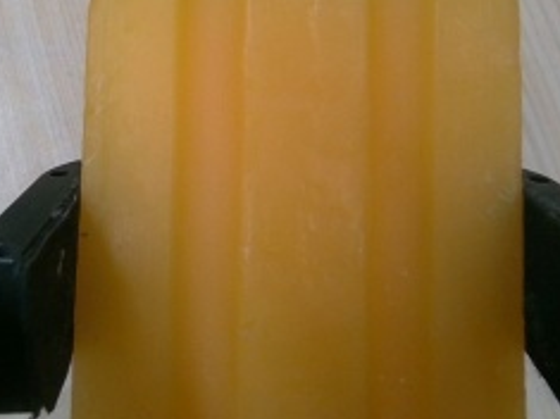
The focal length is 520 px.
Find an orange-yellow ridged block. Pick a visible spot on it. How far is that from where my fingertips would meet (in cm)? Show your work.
Where the fingertips would meet: pixel (278, 179), depth: about 11.2 cm
Orange-yellow ridged block: pixel (299, 270), depth: about 7.5 cm
Ahead = object depth - fingertip depth = 7.5 - 11.2 = -3.7 cm
Right of the fingertips: about 0.0 cm
Down from the fingertips: about 1.1 cm
Distance = sqrt(ahead^2 + right^2 + down^2) = sqrt((-3.7)^2 + 0.0^2 + 1.1^2) = 3.9 cm
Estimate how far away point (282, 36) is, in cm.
7.7
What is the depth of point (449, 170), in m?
0.077
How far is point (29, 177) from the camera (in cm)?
17.7
